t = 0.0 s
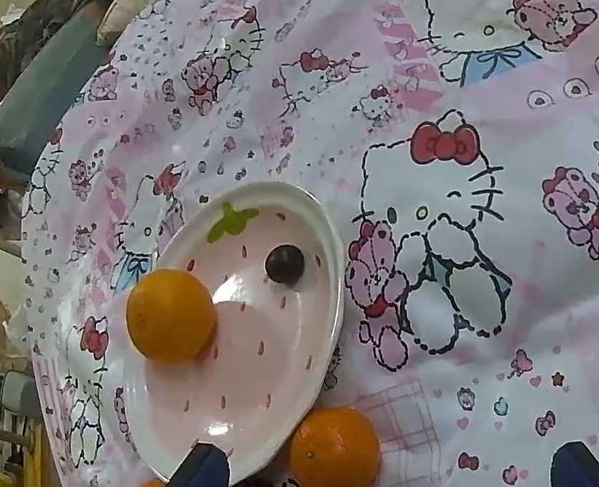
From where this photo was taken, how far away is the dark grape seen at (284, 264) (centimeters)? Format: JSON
{"result_cm": 26.5}
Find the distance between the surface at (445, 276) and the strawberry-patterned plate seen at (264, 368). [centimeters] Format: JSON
{"result_cm": 12.1}
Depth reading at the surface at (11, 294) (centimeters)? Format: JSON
{"result_cm": 224.6}
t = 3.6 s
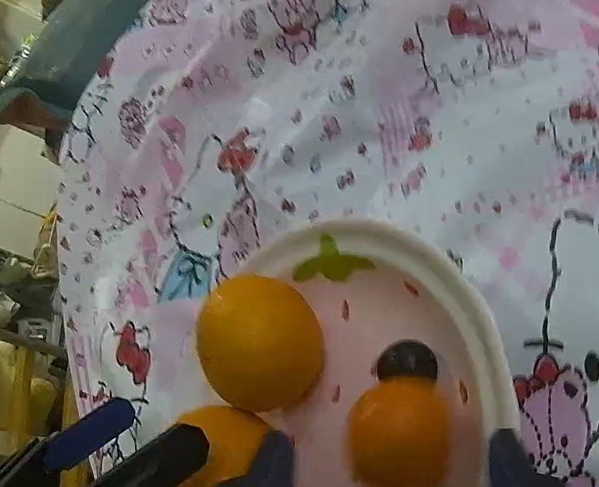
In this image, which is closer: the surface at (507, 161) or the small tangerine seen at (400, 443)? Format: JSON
{"result": "small tangerine seen at (400, 443)"}
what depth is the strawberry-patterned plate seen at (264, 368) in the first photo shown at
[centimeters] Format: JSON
{"result_cm": 25.4}
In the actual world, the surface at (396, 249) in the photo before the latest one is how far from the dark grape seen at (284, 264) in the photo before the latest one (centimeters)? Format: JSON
{"result_cm": 7.3}
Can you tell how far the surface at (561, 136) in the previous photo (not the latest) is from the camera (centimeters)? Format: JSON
{"result_cm": 18.4}
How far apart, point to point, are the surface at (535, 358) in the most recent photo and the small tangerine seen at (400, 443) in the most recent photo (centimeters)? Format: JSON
{"result_cm": 5.5}
